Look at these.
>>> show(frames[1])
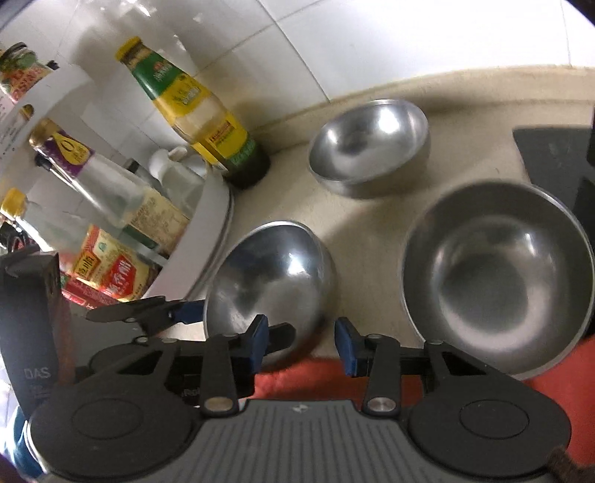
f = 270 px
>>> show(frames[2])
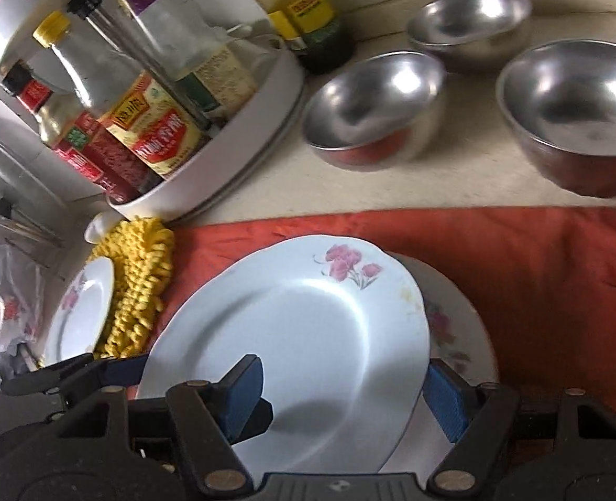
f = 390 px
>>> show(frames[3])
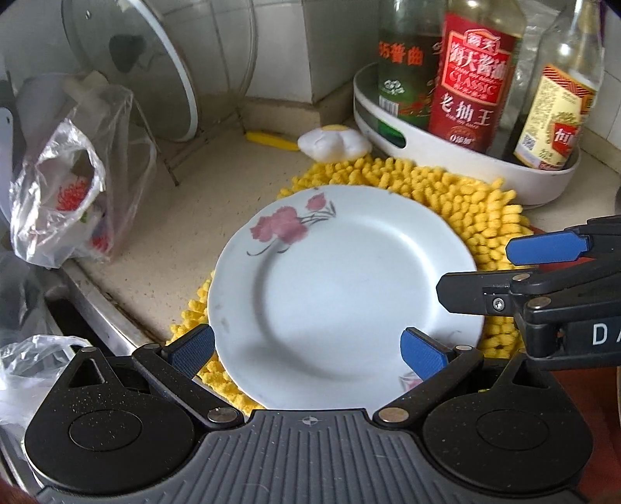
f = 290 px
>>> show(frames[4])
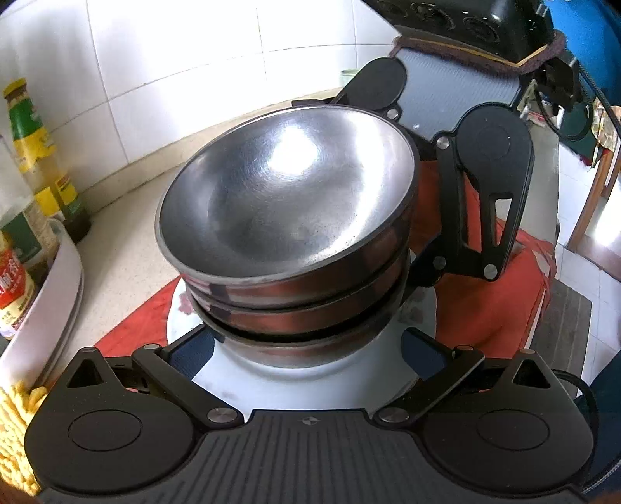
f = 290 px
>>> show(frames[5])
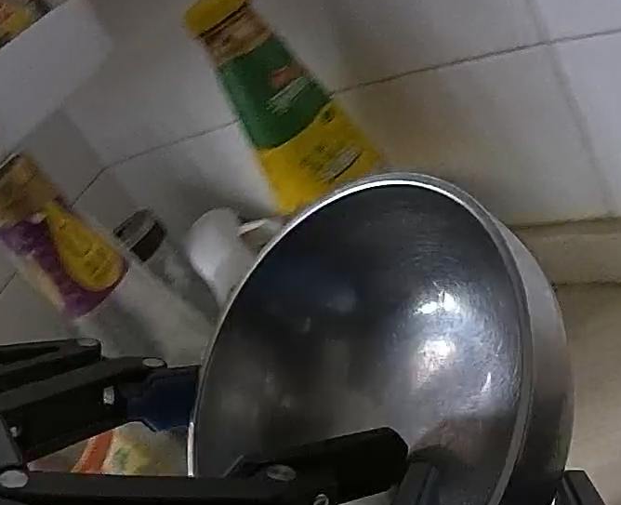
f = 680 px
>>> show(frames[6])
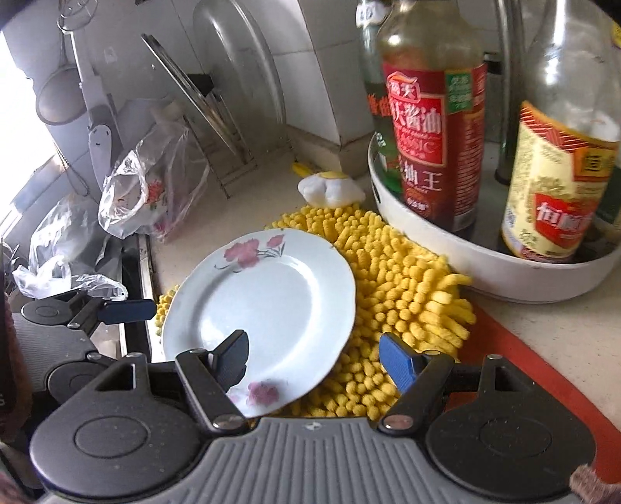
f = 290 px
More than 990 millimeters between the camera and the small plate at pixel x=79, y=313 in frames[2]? nope
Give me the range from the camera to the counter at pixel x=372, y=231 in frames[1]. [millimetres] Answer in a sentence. Relative to the camera, the counter at pixel x=372, y=231 in frames[1] sits at a depth of 224 millimeters.
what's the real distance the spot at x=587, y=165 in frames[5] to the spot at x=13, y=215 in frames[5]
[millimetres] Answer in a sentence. Measured point to point, the spot at x=587, y=165 in frames[5] and the spot at x=13, y=215 in frames[5] are 294 millimeters apart.
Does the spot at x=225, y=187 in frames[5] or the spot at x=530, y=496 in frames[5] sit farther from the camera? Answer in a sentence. Of the spot at x=225, y=187 in frames[5] and the spot at x=530, y=496 in frames[5], the camera is farther from the spot at x=225, y=187 in frames[5].
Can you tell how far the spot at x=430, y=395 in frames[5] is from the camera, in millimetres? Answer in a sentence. Looking through the camera, the spot at x=430, y=395 in frames[5] is about 173 millimeters away.
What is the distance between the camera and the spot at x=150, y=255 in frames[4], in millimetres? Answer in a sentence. The camera depth at the spot at x=150, y=255 in frames[4] is 260 millimeters.
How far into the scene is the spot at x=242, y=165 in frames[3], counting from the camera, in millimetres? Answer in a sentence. In camera coordinates, the spot at x=242, y=165 in frames[3] has a depth of 293 millimeters.
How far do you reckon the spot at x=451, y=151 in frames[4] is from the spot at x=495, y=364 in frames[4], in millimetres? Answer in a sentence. The estimated distance from the spot at x=495, y=364 in frames[4] to the spot at x=451, y=151 in frames[4] is 96 millimeters.
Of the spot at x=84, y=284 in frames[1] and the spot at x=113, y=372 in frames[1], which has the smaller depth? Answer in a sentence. Of the spot at x=84, y=284 in frames[1] and the spot at x=113, y=372 in frames[1], the one in front from the camera's view is the spot at x=113, y=372 in frames[1].
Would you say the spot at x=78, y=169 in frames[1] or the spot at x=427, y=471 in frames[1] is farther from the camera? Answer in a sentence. Comparing how far the spot at x=78, y=169 in frames[1] and the spot at x=427, y=471 in frames[1] are from the camera, the farther is the spot at x=78, y=169 in frames[1].
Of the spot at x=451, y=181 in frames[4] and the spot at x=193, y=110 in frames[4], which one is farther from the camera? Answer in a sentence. Seen from the camera, of the spot at x=193, y=110 in frames[4] and the spot at x=451, y=181 in frames[4] the further one is the spot at x=193, y=110 in frames[4].
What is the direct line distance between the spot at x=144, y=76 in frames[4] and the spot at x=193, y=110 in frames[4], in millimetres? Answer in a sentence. A string stretched from the spot at x=144, y=76 in frames[4] to the spot at x=193, y=110 in frames[4] would measure 98 millimeters.
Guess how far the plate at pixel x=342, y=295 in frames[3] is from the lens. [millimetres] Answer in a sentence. Seen from the camera, the plate at pixel x=342, y=295 in frames[3] lies at a depth of 173 millimeters.
